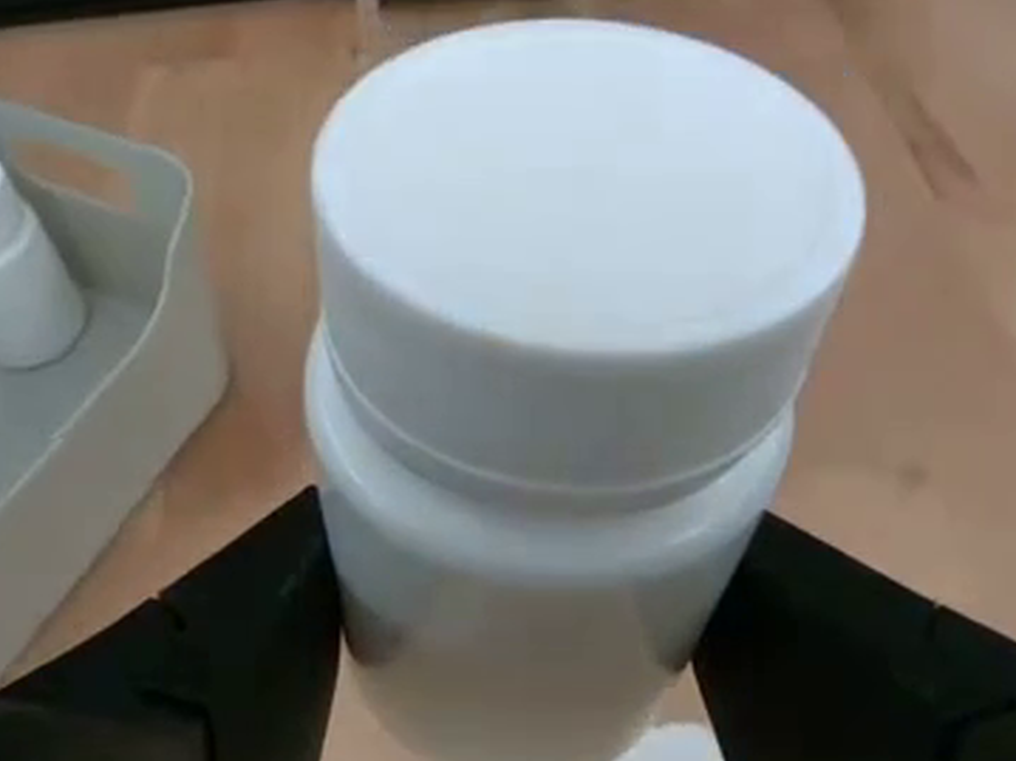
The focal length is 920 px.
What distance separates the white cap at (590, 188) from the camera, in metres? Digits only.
0.059

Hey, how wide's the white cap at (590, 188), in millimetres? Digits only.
32

